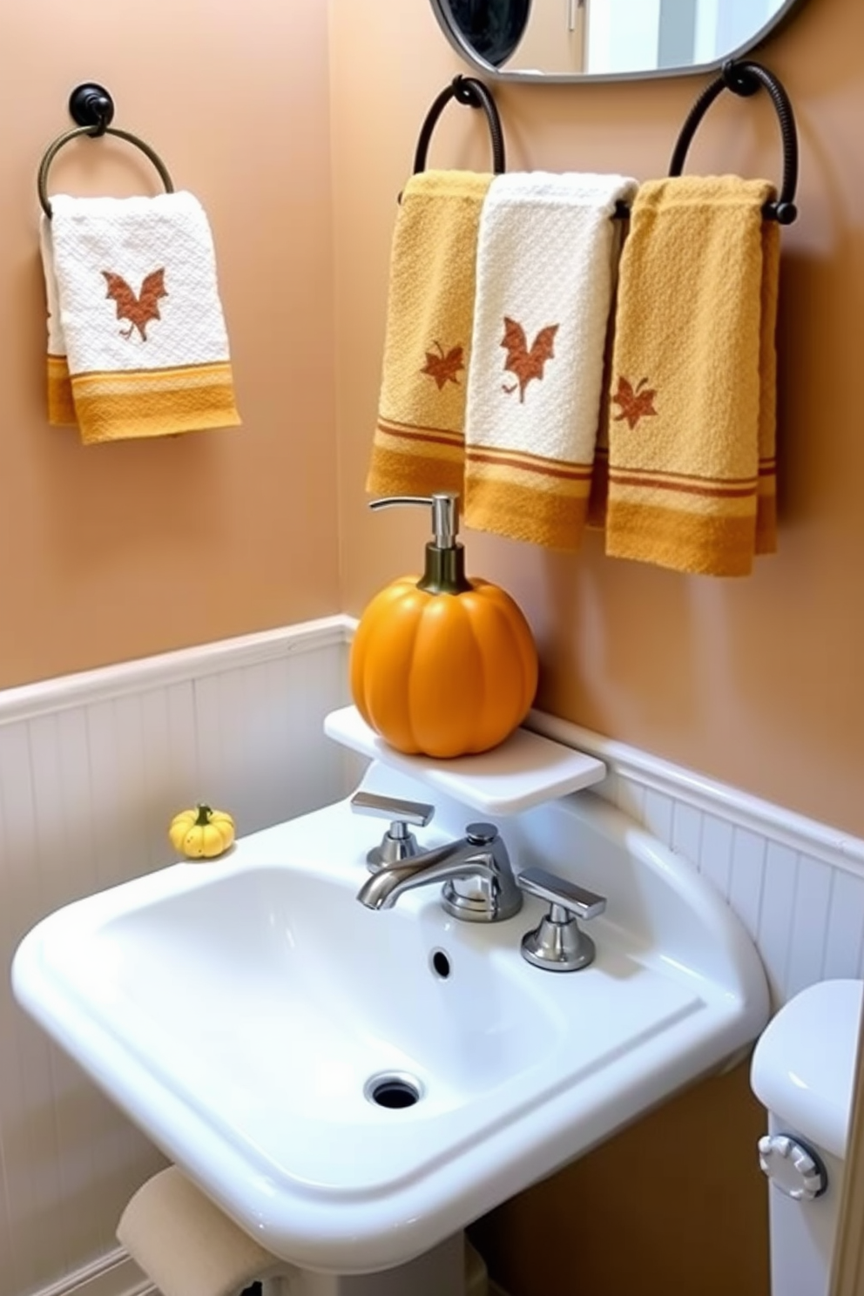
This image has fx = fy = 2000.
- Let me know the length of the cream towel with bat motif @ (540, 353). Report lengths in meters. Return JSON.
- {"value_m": 0.28}
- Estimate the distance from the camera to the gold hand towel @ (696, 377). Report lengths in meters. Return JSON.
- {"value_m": 1.44}
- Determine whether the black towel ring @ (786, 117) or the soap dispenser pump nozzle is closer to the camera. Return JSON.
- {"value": "black towel ring"}
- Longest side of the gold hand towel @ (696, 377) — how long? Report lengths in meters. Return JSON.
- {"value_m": 0.28}
